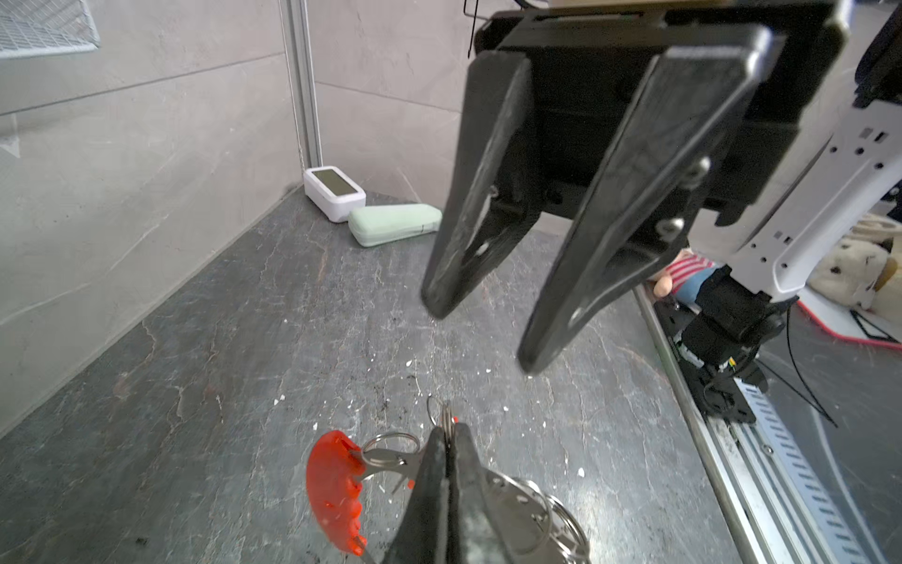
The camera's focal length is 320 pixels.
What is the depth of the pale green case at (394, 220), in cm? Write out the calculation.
Actual span ≈ 6.5 cm
Endpoints: (392, 205), (398, 239)
Apparent span = √((398 − 392)² + (239 − 205)²) = 35 px
Depth = focal length × actual span / apparent span = 320 × 6.5 / 35 = 59.4 cm
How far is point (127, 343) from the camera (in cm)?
37.0
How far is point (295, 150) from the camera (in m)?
0.682
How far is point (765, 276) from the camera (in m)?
0.367
